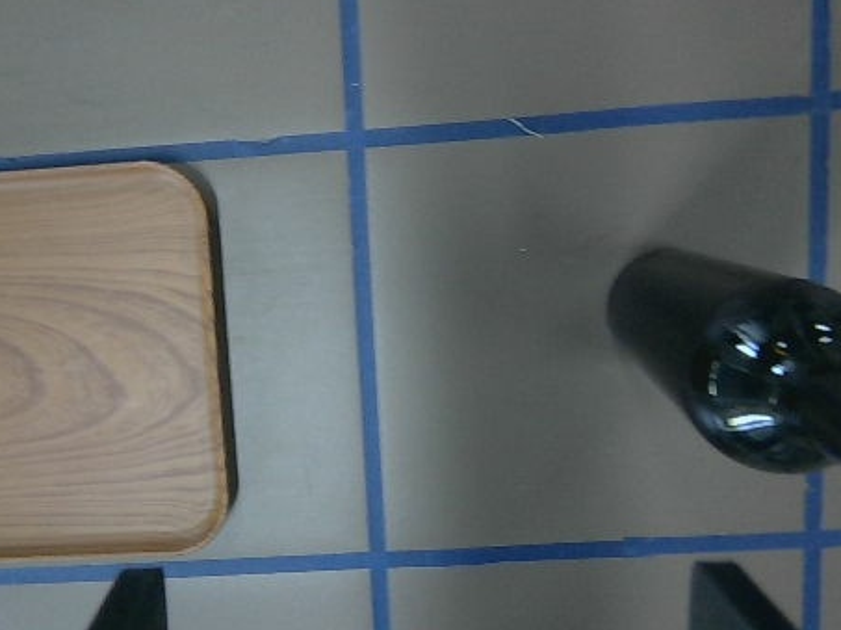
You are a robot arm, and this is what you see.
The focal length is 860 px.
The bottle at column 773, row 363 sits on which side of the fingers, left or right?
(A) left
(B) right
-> B
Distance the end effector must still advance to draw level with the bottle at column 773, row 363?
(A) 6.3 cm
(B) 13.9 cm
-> B
